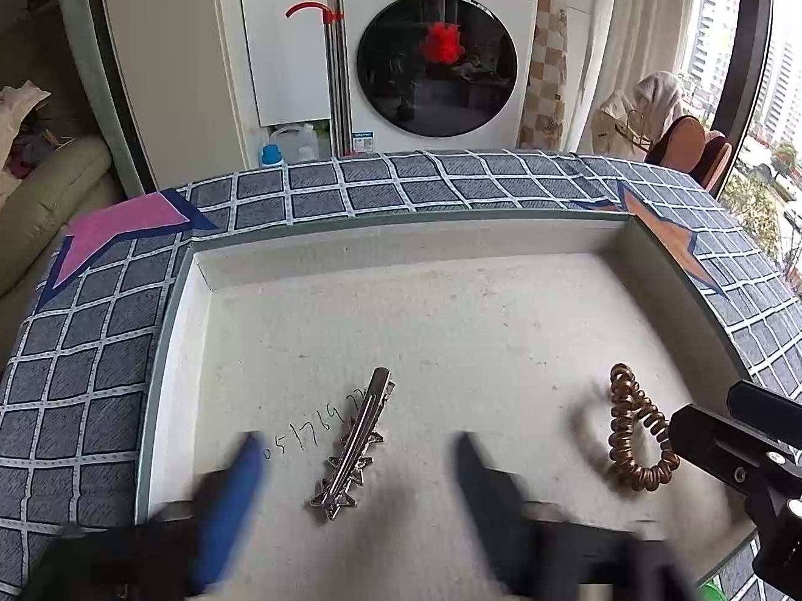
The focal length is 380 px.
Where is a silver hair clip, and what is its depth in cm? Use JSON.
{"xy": [348, 468], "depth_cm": 14.0}
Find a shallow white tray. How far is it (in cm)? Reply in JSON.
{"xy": [500, 325], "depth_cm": 18.8}
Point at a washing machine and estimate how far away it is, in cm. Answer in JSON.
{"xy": [446, 67], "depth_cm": 87.7}
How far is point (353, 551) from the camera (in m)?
0.12
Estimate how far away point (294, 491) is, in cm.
14.1
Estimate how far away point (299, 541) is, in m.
0.13
